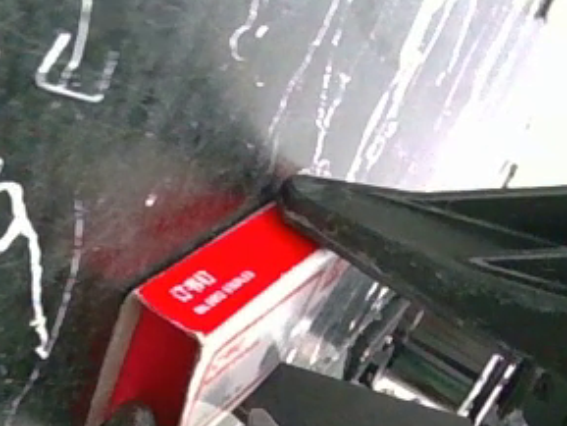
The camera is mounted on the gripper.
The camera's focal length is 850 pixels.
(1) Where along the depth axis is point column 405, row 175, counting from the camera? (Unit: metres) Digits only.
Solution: 0.305
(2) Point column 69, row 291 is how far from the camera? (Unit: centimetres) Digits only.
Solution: 11.2
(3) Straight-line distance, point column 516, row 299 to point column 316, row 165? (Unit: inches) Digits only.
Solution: 2.5
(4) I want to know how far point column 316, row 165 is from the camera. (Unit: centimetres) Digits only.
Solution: 19.6
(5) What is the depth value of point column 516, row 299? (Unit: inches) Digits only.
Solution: 5.8
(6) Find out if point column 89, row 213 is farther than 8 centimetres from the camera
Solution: Yes.
